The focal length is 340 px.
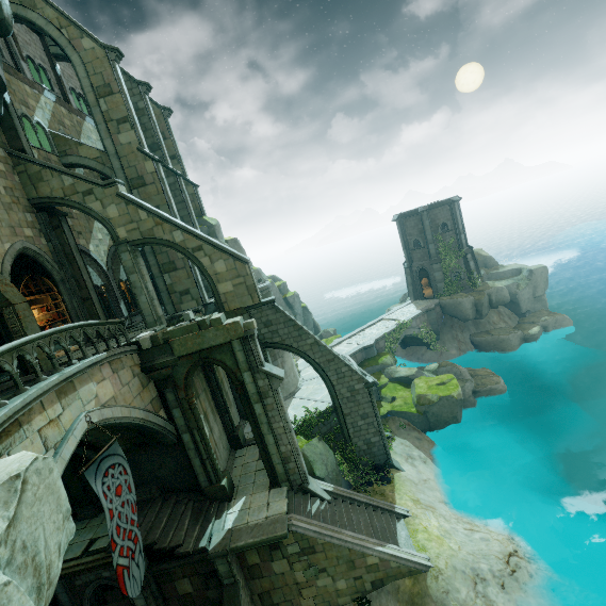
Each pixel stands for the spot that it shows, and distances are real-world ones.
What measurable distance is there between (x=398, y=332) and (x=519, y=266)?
18.3 m

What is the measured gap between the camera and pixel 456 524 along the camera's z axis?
53.4 ft

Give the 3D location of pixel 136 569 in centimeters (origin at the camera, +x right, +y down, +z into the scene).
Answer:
(-545, 870, 1090)

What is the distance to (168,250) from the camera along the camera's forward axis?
21205 mm

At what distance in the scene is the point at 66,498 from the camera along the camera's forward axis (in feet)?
18.4

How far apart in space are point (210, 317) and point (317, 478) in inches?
392

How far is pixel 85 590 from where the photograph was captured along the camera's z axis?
1258 cm

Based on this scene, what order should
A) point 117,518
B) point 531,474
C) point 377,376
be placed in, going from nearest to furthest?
point 117,518
point 531,474
point 377,376

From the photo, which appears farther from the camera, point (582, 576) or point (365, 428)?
point (365, 428)

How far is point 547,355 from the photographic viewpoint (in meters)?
33.5

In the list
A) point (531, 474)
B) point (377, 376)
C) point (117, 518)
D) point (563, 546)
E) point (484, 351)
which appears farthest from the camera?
point (484, 351)

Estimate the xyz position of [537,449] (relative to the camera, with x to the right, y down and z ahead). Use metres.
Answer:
(15.66, 9.86, 23.45)

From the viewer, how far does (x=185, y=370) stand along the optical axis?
46.2ft

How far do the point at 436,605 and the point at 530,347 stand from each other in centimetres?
2674

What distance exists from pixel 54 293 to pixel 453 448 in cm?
2790

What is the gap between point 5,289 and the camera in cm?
1330

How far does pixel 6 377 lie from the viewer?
1561cm

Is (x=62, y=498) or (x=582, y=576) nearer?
(x=62, y=498)

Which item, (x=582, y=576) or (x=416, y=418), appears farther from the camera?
(x=416, y=418)

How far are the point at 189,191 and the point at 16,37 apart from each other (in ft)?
43.2

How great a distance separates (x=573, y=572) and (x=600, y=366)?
27.5 m

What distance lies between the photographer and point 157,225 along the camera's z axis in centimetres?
1687

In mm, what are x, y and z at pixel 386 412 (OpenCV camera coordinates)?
(5765, 7693, 24110)
